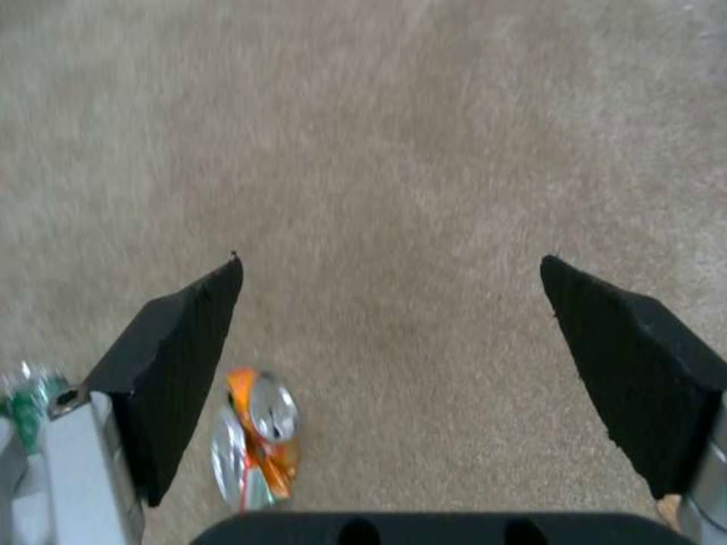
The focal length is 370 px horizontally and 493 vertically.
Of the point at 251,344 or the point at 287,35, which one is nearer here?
the point at 251,344

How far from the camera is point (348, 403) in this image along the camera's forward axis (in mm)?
315

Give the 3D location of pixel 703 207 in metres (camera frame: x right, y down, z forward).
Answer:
(0.321, -0.045, 0.345)

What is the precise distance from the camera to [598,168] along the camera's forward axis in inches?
14.84

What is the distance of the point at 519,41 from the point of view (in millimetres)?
464

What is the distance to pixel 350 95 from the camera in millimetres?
460

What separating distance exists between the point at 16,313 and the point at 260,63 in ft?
1.175

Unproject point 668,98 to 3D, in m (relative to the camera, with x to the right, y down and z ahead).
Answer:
(0.334, -0.143, 0.400)

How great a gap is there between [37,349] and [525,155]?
20.88 inches

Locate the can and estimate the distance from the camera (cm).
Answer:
[257,438], 28.1 cm

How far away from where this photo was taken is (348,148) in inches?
16.79

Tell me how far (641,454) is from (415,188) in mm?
323

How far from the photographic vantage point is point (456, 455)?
289mm

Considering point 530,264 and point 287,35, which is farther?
point 287,35

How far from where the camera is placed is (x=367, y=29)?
0.506 meters

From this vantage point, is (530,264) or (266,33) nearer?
(530,264)

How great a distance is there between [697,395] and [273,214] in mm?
375

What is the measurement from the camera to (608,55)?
437 mm
